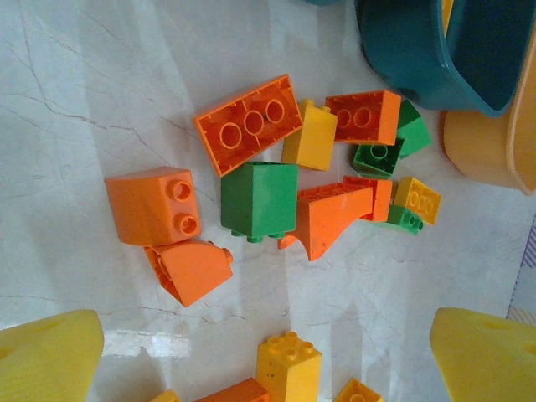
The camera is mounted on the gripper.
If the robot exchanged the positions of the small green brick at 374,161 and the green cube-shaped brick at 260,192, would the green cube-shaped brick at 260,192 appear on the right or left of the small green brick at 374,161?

right

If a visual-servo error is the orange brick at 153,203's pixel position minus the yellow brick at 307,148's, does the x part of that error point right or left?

left

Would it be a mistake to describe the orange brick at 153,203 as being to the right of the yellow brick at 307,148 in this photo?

yes

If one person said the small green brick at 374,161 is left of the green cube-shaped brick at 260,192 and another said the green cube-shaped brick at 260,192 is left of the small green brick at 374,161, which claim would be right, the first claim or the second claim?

the second claim

